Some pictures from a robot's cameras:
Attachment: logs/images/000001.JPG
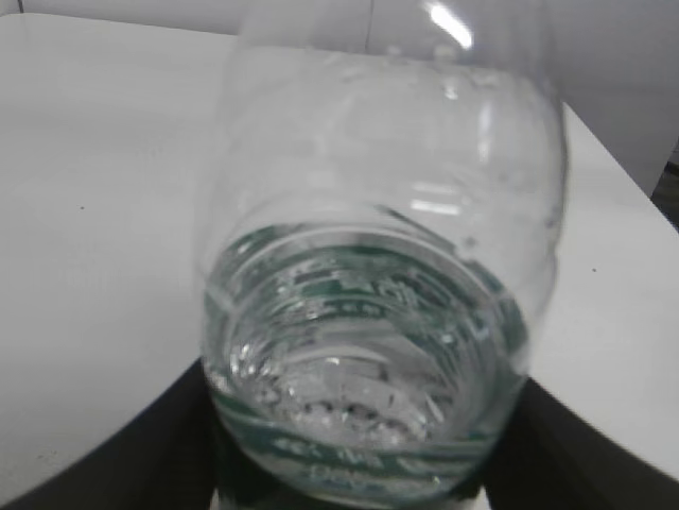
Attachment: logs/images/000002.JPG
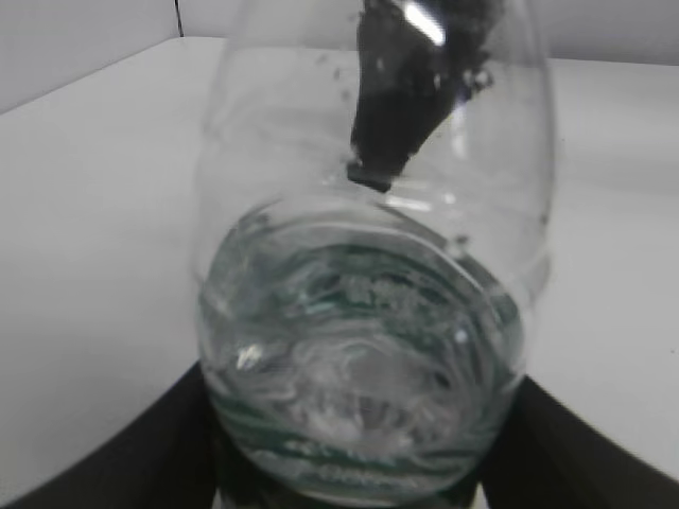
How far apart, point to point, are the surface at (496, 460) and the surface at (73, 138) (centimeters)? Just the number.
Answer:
38.3
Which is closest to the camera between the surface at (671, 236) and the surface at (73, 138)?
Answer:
surface at (671, 236)
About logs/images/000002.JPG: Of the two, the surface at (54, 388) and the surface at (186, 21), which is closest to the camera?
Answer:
surface at (54, 388)
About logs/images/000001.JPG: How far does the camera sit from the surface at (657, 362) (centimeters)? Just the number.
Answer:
21.9
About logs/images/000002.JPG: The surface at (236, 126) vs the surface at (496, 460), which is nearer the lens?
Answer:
surface at (496, 460)
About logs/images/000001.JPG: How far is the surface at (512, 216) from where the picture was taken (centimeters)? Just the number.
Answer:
30.8
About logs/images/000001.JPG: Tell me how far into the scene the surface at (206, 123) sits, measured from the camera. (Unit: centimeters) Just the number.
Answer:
38.0
